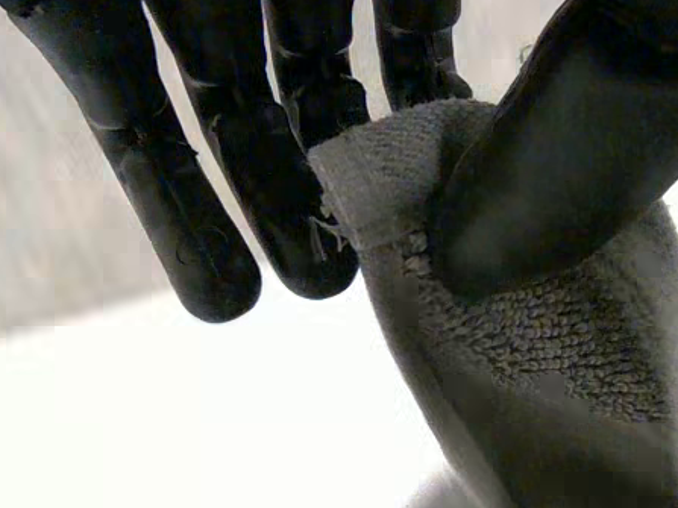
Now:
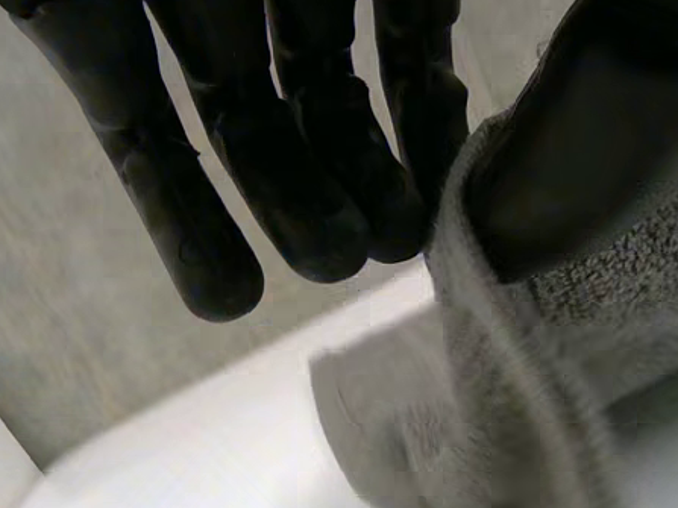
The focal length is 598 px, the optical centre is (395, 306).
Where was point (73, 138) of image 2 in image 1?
out of view
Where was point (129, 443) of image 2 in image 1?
out of view
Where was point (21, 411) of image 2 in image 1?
out of view
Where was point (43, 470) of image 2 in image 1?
out of view
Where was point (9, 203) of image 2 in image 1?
out of view
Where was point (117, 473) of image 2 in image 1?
out of view
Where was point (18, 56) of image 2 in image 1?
out of view
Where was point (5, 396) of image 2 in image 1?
out of view
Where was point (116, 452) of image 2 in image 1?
out of view
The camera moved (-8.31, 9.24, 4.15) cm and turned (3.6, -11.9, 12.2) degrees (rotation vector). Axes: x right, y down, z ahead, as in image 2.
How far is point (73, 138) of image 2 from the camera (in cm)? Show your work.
Match in image 1: out of view, so can't triangulate
Depth ~ 53.5 cm
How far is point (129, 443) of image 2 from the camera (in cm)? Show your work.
Match in image 1: out of view, so can't triangulate
Depth ~ 52.6 cm
